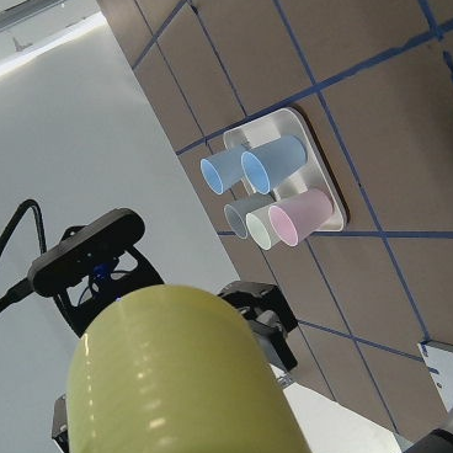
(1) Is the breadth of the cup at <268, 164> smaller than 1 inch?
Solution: No
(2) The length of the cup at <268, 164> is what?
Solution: 3.9 inches
